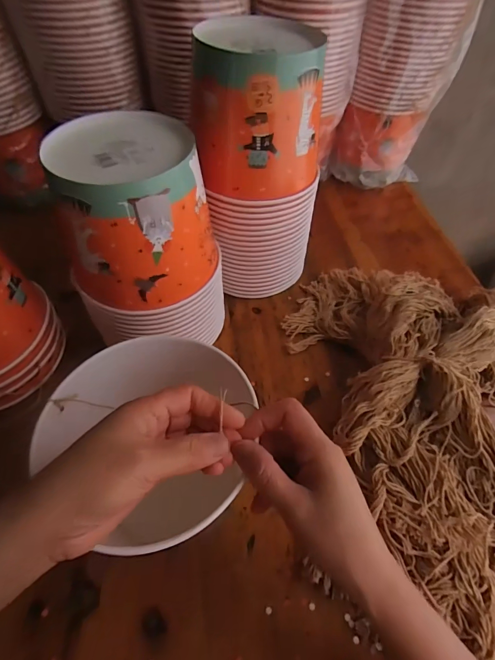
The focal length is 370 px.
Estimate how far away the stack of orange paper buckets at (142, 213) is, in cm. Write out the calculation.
Endpoints: (112, 111), (161, 334)
True span ≈ 24.7 cm
Span in the image = √((161 - 112)² + (334 - 111)²) = 228 px
Depth = focal length · true span / span in the image = 370 · 24.7 / 228 = 40.1 cm
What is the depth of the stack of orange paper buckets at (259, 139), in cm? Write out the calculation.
Endpoints: (260, 15), (251, 298)
True span ≈ 34.8 cm
Span in the image = √((260 - 251)² + (298 - 15)²) = 283 px
Depth = focal length · true span / span in the image = 370 · 34.8 / 283 = 45.5 cm
